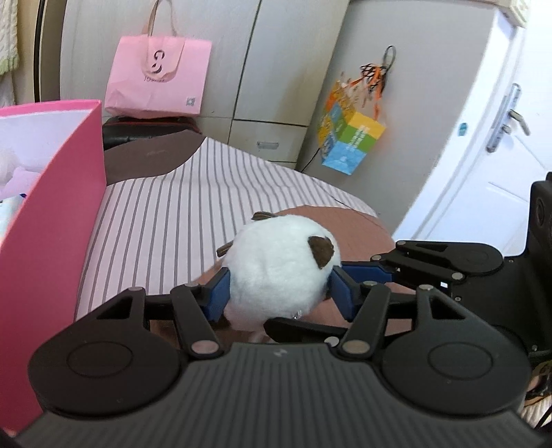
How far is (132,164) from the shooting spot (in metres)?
0.33

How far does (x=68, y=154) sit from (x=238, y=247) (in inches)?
5.77

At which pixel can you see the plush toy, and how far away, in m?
[279,265], 0.133 m

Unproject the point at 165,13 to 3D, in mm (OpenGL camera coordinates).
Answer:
(-369, 651, -590)

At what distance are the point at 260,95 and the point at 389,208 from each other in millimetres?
639

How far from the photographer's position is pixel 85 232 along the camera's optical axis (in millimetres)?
187

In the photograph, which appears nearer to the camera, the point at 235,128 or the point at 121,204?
the point at 121,204

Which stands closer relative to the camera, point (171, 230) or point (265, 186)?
point (171, 230)

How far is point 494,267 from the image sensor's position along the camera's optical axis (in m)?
0.12

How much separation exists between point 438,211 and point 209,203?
2.048ft

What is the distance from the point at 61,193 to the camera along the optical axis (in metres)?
0.13

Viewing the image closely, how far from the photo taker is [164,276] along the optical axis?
206mm

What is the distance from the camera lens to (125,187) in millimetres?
275

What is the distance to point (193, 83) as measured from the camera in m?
0.68

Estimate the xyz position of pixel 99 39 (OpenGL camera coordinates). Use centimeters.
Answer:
(-59.5, 57.5, -54.9)

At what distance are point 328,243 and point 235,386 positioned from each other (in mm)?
106

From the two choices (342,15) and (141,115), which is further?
(342,15)

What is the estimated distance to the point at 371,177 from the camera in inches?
29.12
